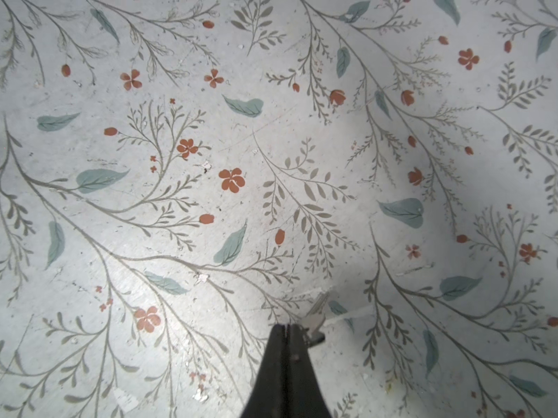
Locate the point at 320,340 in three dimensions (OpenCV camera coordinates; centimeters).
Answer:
(2.6, 7.8, 14.9)

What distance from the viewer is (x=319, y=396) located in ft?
0.207

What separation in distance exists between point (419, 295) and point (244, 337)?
0.391 feet

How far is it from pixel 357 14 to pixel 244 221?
0.169 meters

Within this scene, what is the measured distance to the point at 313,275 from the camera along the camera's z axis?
15.6 cm

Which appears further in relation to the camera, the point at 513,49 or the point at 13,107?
the point at 513,49

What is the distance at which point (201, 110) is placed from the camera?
0.530 ft

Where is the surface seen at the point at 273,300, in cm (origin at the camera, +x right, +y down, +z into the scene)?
(-0.3, 5.5, 15.3)

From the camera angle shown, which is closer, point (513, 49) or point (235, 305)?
point (235, 305)

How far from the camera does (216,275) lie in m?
0.153

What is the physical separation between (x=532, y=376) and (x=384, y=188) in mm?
156

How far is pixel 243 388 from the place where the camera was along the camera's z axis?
0.486ft

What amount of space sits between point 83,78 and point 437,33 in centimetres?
25.8

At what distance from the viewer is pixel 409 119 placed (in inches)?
6.62

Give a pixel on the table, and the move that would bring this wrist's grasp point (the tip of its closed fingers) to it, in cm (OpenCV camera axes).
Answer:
(146, 217), offset (-8.7, -4.4, 5.9)

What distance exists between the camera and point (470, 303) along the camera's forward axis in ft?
0.522

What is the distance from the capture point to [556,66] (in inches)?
6.99
